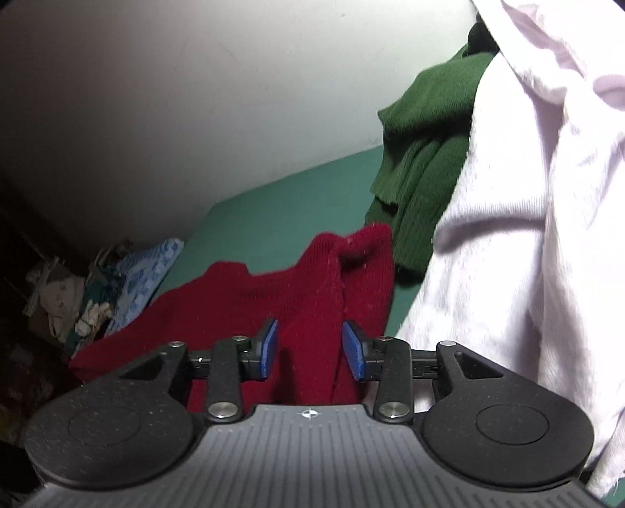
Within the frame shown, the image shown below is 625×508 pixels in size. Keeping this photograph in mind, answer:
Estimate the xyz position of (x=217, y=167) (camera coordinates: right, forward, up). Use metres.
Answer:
(-0.184, 0.539, 0.178)

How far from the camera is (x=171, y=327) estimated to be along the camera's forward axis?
325 mm

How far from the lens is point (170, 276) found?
0.503m

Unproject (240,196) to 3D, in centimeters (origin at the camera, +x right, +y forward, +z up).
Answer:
(-13.5, 54.3, 11.7)

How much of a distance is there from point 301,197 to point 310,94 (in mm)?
153

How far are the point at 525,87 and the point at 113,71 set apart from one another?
0.635 m

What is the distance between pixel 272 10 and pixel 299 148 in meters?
0.233

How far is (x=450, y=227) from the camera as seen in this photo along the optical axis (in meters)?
0.138

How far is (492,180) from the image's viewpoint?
4.28 inches

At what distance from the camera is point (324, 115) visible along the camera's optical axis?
39.2 centimetres

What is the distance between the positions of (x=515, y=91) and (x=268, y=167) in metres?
0.453

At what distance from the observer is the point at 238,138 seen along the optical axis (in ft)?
1.547

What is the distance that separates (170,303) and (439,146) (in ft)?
1.174

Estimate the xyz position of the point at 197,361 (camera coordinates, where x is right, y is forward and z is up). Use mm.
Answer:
(-38, 89, -35)

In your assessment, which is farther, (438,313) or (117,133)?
(117,133)

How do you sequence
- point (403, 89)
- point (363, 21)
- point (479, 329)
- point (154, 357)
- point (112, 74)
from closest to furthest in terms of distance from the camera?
point (154, 357) → point (479, 329) → point (363, 21) → point (403, 89) → point (112, 74)

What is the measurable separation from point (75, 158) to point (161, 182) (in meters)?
0.380

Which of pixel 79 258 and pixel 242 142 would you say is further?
pixel 79 258

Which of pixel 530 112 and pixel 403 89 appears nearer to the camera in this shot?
pixel 530 112

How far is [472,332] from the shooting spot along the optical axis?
0.115 m

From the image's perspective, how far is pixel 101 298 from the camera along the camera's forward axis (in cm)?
70.4

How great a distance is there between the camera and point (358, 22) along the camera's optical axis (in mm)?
265

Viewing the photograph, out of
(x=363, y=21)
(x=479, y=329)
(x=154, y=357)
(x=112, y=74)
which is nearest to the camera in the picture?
(x=154, y=357)
